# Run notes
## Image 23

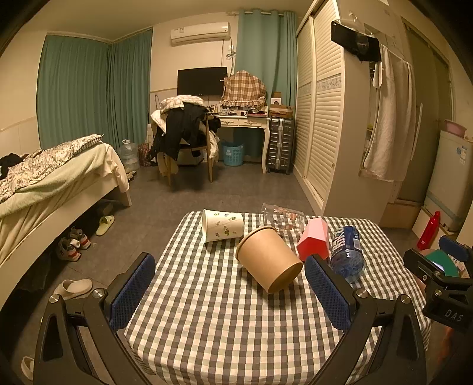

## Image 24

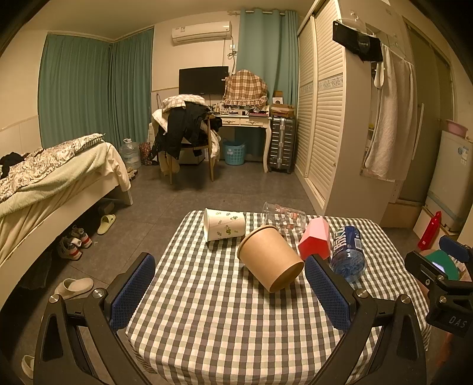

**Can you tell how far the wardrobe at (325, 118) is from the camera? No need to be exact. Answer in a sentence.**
From the lens, the wardrobe at (325, 118) is about 1328 millimeters away.

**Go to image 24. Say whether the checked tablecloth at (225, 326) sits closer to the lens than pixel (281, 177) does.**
Yes

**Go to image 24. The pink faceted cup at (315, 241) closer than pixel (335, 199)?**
Yes

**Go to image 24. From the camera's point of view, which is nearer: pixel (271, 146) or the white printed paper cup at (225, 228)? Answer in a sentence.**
Of pixel (271, 146) and the white printed paper cup at (225, 228), the lower depth value goes to the white printed paper cup at (225, 228).

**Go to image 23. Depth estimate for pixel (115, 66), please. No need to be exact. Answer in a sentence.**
The camera is separated from pixel (115, 66) by 2117 millimeters.

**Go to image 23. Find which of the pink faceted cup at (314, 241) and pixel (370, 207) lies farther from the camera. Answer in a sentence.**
Depth comparison of the pink faceted cup at (314, 241) and pixel (370, 207): the farther is pixel (370, 207).

